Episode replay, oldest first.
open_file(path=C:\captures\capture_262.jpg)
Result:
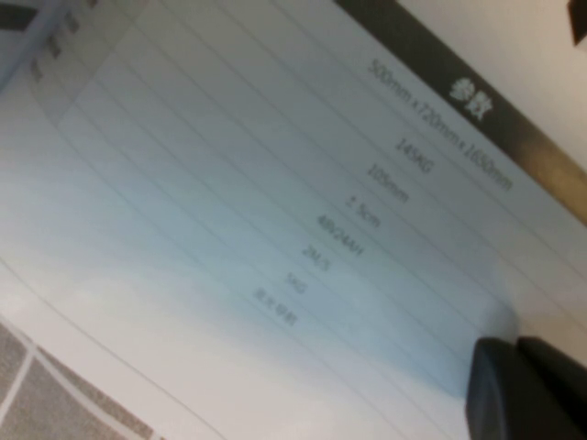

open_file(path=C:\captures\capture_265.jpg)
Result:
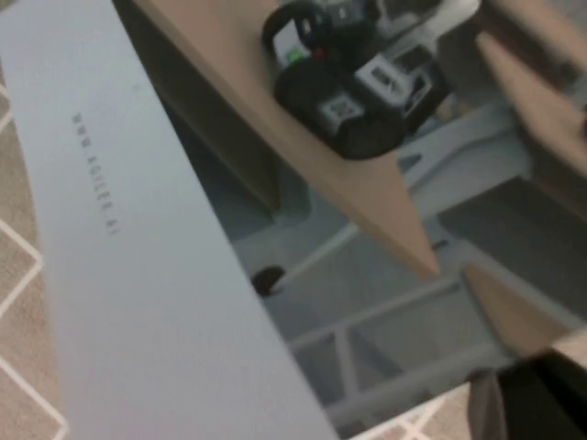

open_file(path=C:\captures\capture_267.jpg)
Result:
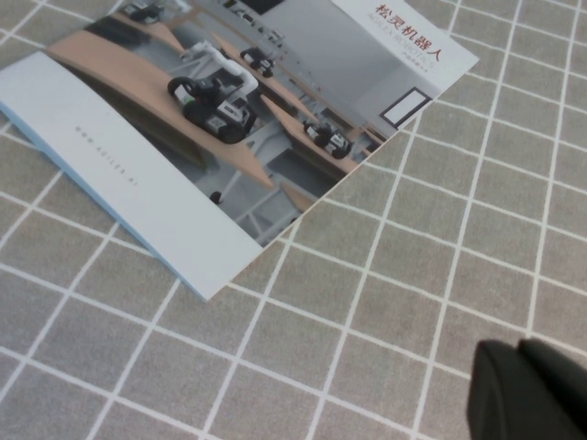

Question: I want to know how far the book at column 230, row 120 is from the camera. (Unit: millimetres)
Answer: 375 mm

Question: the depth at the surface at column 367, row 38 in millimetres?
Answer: 437 mm

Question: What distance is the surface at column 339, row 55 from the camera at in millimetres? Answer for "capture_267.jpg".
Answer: 423 mm

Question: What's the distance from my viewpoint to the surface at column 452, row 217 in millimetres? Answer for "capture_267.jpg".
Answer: 360 mm

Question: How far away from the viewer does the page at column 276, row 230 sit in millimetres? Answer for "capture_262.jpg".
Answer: 125 mm

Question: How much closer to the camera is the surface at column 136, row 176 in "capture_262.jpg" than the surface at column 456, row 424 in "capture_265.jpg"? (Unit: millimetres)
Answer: 77 mm

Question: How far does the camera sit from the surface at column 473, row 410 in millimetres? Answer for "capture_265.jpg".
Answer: 116 mm

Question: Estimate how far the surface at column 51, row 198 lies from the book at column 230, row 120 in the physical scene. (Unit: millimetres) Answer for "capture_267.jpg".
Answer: 123 mm

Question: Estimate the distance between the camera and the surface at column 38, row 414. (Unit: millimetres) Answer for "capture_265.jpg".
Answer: 220 mm

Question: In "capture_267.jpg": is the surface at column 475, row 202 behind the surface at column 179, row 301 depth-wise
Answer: Yes

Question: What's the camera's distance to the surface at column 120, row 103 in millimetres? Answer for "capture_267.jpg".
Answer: 371 mm

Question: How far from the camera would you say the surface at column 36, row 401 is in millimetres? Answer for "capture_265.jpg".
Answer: 221 mm

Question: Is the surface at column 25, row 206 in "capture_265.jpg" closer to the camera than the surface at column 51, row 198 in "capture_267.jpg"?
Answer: Yes

